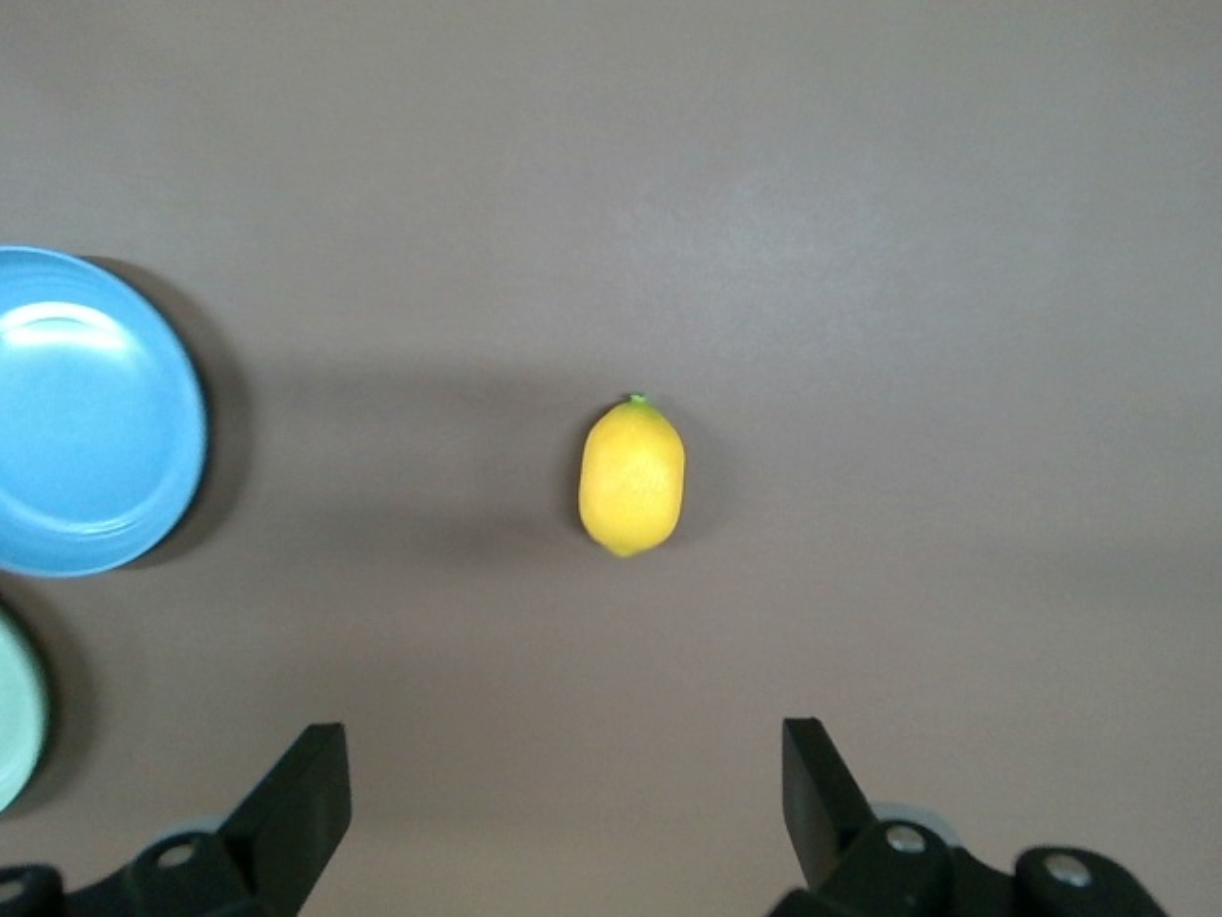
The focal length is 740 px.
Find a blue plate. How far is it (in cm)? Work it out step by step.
Position in the image: (104, 421)
Edges: (103, 272), (103, 570)
Span in the image = 570 - 272 = 298 px
Actual span ≈ 18.2 cm
Distance = focal length · actual span / span in the image = 740 · 18.2 / 298 = 45.2 cm
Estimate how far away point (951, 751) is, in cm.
49.2
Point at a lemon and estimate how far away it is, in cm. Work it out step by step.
Position in the image: (631, 495)
Edges: (623, 554), (641, 397)
Span in the image = √((641 - 623)² + (554 - 397)²) = 158 px
Actual span ≈ 9.3 cm
Distance = focal length · actual span / span in the image = 740 · 9.3 / 158 = 43.6 cm
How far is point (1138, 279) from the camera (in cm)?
43.5
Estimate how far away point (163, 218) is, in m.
0.444
